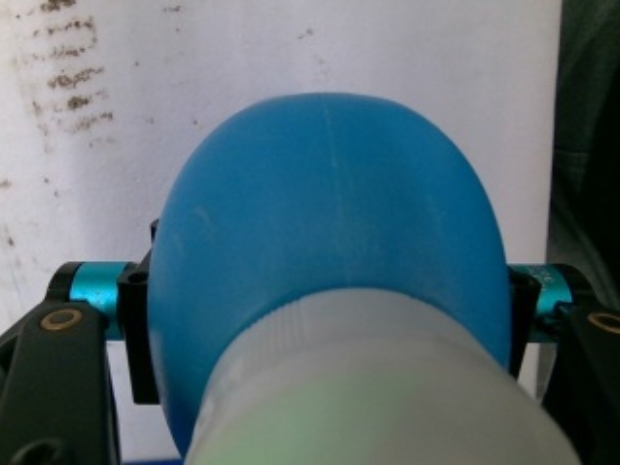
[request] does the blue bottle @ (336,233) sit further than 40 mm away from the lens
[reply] Yes.
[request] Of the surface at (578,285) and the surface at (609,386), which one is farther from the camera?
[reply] surface at (578,285)
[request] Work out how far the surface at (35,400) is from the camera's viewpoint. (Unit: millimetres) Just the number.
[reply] 59
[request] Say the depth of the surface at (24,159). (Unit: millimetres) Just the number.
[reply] 204
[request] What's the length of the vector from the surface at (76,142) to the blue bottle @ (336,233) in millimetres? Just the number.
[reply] 181
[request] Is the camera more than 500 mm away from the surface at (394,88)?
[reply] No.
